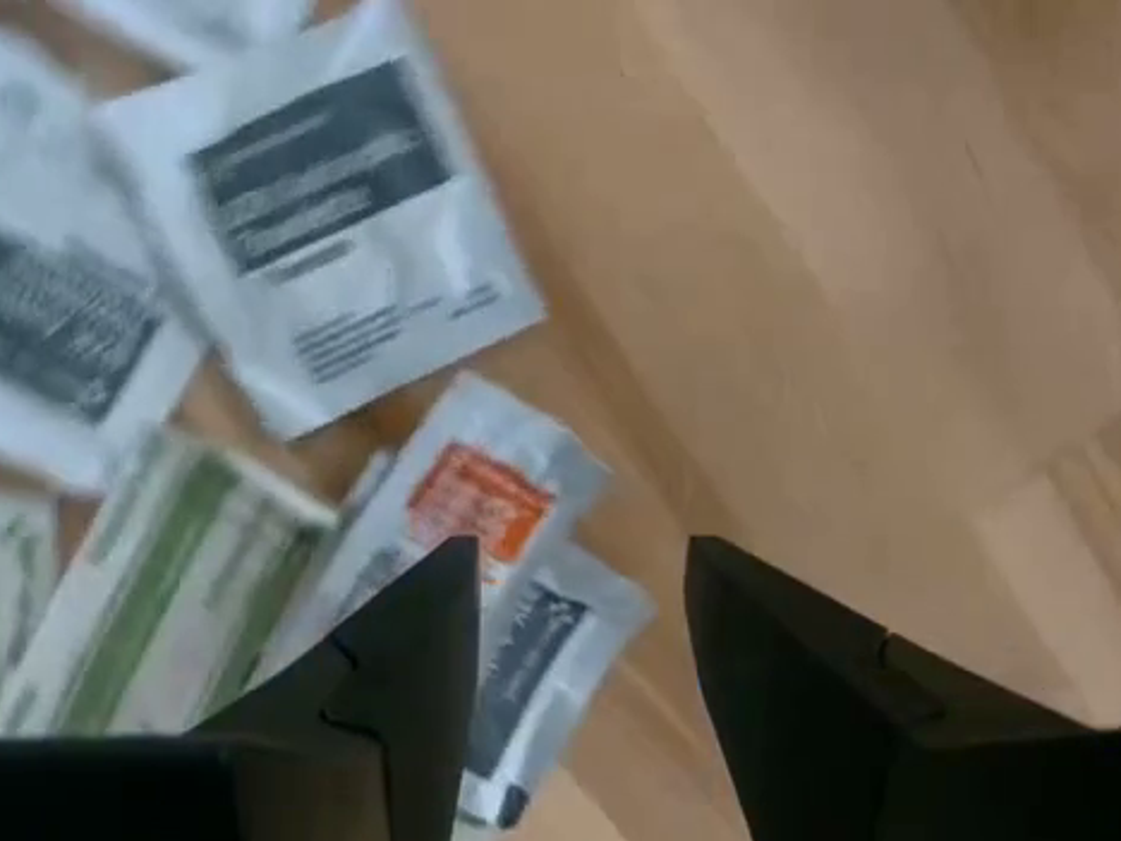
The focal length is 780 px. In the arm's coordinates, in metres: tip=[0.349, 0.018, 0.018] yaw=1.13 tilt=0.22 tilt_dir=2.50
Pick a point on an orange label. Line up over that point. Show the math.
Orange label: at (475, 499)
Spot straight below the gripper: (578, 521)
Error right in the picture: about -0.017 m
Error up in the picture: about 0.004 m
Picture right, in the arm's axes = (cos(yaw), sin(yaw)) = (cos(1.13), sin(1.13)) = (0.427, 0.904)
Picture up, in the arm's axes = (-sin(yaw), cos(yaw)) = (-0.904, 0.427)
Move = error right * picture right + error up * picture up = -0.017 * (0.427, 0.904) + 0.004 * (-0.904, 0.427) = (-0.011, -0.014) m
Target = tip + move = (0.349, 0.018) + (-0.011, -0.014) = (0.338, 0.004) m
Length of the move = sqrt((-0.011)^2 + (-0.014)^2) = 0.018 m
Lined up before the move (within 0.02 m)? 0.018 < 0.02, so yes
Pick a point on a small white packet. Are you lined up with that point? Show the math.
Small white packet: at (583, 609)
Spot straight below the gripper: (578, 521)
Error right in the picture: about 0.001 m
Error up in the picture: about -0.016 m
Picture right, in the arm's axes = (cos(yaw), sin(yaw)) = (cos(1.13), sin(1.13)) = (0.427, 0.904)
Picture up, in the arm's axes = (-sin(yaw), cos(yaw)) = (-0.904, 0.427)
Move = error right * picture right + error up * picture up = 0.001 * (0.427, 0.904) + (-0.016) * (-0.904, 0.427) = (0.015, -0.006) m
Target = tip + move = (0.349, 0.018) + (0.015, -0.006) = (0.364, 0.012) m
Length of the move = sqrt(0.015^2 + (-0.006)^2) = 0.016 m
Lined up (within 0.02 m)? 0.016 < 0.02, so yes
